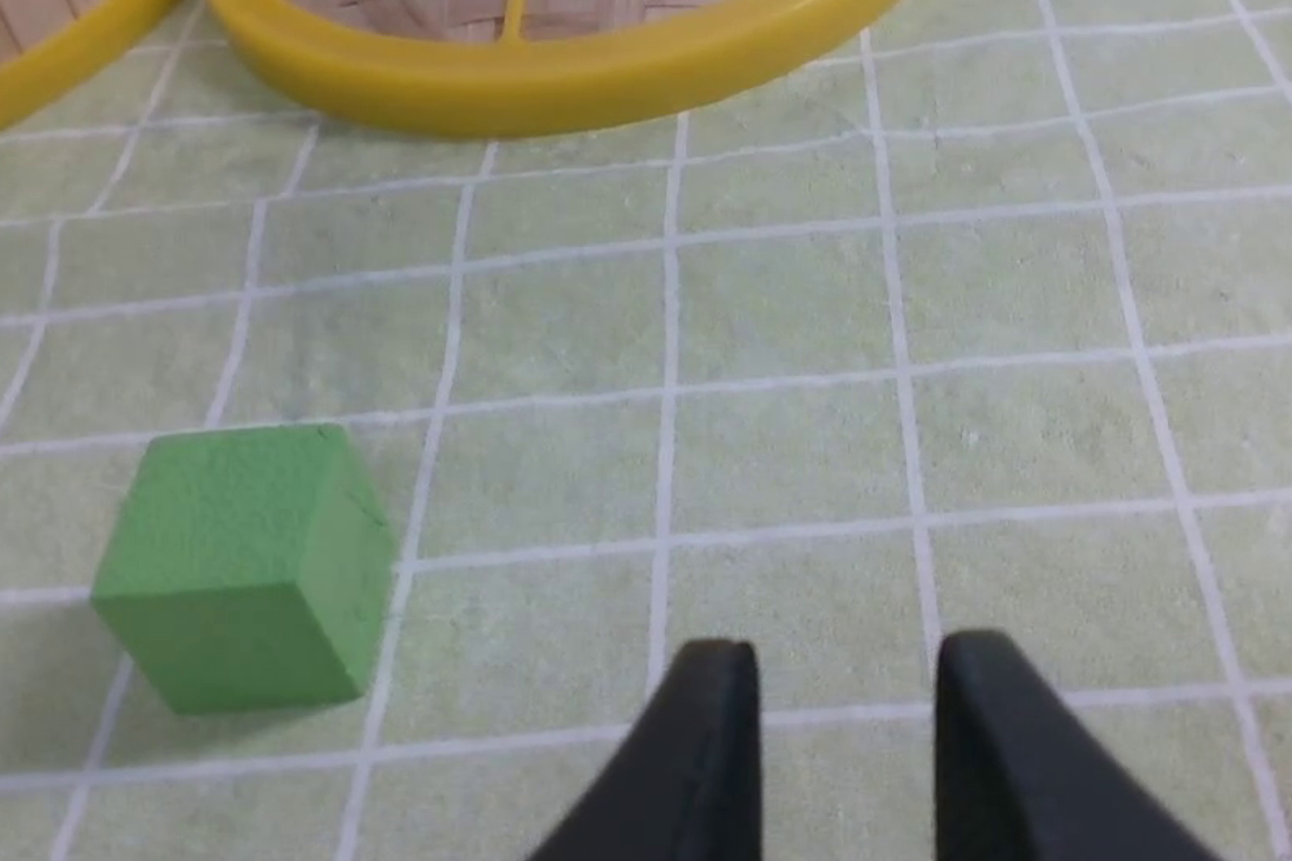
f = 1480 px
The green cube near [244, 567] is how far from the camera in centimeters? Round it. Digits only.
24
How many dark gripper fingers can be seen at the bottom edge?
Two fingers
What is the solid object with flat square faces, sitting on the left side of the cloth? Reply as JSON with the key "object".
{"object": "green cube"}
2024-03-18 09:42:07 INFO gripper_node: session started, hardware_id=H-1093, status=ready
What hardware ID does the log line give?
H-1093
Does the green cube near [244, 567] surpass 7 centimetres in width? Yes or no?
No.
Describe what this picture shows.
A robot gripper's two dark fingers reach over a pale green cloth with a white grid, with a green block on the left and curved yellow rims at the top.
